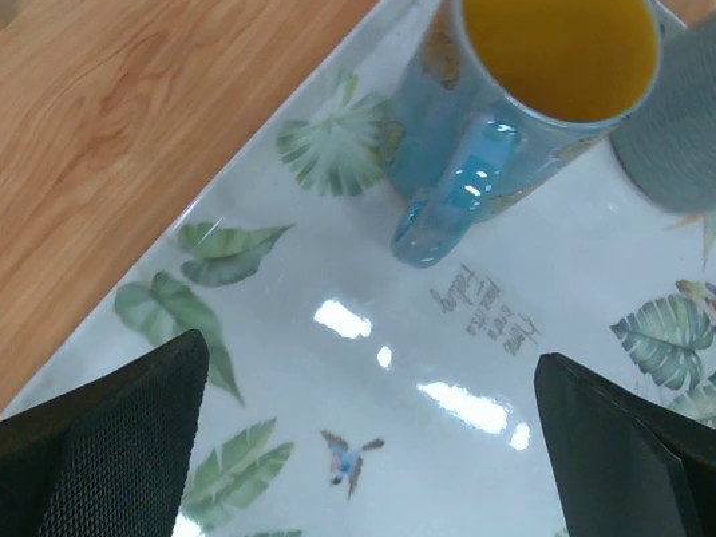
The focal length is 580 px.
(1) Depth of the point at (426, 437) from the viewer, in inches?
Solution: 11.1
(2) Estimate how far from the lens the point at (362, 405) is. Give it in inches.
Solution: 11.0
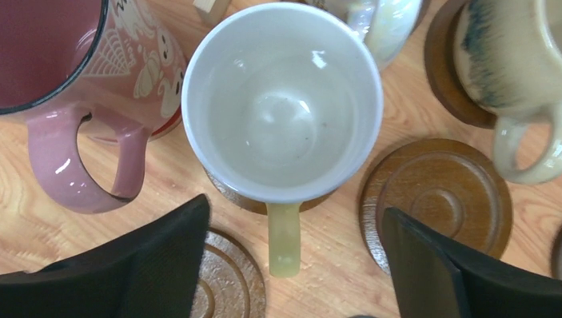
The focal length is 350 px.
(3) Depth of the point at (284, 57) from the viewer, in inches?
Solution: 6.4
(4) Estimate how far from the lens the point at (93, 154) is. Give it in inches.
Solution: 9.7
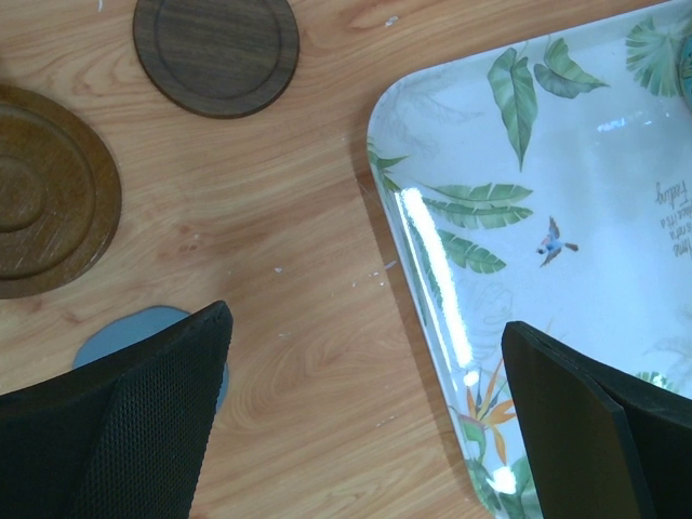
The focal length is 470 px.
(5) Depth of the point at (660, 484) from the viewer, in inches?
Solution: 2.6
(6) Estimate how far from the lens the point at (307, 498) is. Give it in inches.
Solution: 11.6
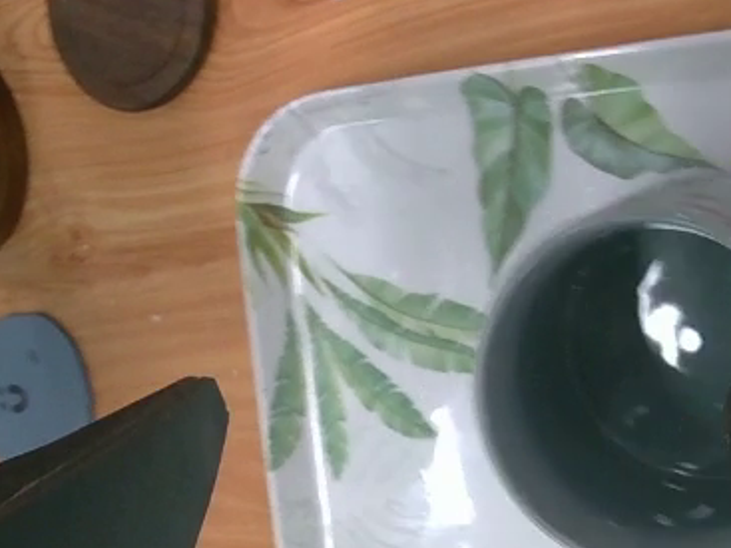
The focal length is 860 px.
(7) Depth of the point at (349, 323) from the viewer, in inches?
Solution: 13.6
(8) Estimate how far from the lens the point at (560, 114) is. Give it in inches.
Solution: 11.3
